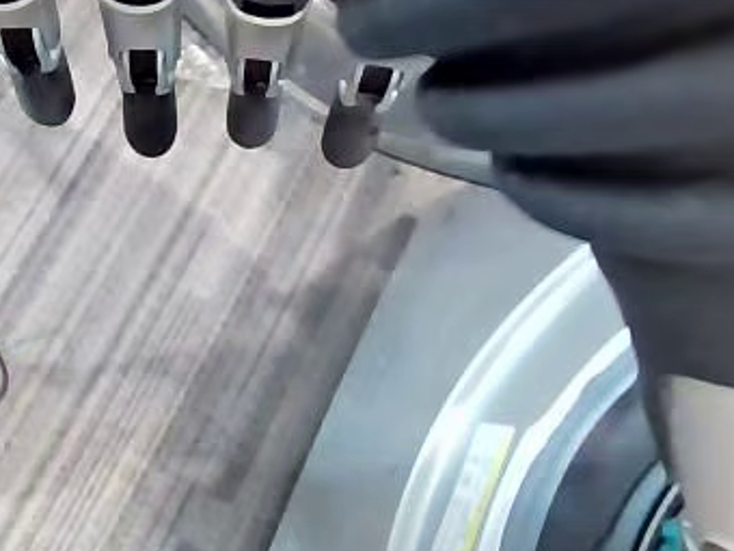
If you measured from the camera, would pixel column 586, row 33 or pixel column 301, row 165 be closer?
=> pixel column 586, row 33
If you measured from the camera, would pixel column 497, row 431 or pixel column 9, row 394 be closer?
=> pixel column 497, row 431
What's the depth of pixel column 130, row 549 in this frame in meters?
=> 0.549
Measure the straight-line distance from pixel column 586, row 33 to pixel column 497, row 431. [meters]
=> 0.363
How far from pixel column 9, row 394 is pixel column 130, row 549 in meters?
=> 0.170
depth from camera for pixel column 206, row 197
[meters]
=> 0.597
How far is pixel column 78, row 130 from where the picture was taken in meters?
=> 0.555
